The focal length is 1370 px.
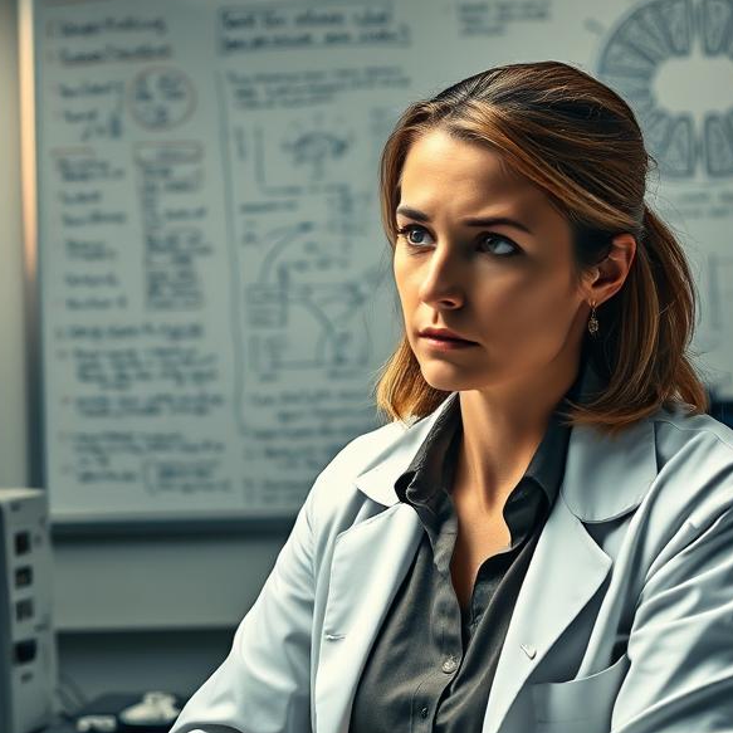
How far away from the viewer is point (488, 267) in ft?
4.41

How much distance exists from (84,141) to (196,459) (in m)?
0.72

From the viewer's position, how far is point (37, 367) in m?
2.95

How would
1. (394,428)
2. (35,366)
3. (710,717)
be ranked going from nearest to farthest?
(710,717), (394,428), (35,366)

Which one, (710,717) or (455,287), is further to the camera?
(455,287)

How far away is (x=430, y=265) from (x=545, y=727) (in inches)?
17.7

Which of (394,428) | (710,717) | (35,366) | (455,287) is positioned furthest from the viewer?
(35,366)

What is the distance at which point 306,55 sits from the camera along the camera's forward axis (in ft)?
9.66

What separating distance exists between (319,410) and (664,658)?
1.83 meters

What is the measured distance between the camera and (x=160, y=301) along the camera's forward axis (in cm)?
296

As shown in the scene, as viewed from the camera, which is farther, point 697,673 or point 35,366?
point 35,366

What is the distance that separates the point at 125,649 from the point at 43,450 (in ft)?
1.52

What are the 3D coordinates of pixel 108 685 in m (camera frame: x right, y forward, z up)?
(-0.55, 2.96, -0.69)

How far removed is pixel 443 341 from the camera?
1.34 meters

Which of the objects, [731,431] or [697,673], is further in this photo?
[731,431]

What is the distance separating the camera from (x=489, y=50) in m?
2.94

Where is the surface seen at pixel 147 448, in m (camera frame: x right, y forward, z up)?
(-0.47, 2.95, -0.18)

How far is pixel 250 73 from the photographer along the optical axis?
2.95 meters

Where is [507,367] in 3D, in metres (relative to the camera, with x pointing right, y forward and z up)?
(0.14, 1.36, 0.00)

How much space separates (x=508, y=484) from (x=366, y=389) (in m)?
1.48

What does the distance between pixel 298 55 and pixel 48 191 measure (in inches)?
24.0

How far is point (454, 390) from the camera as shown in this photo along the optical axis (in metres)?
1.41

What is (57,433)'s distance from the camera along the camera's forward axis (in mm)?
2956
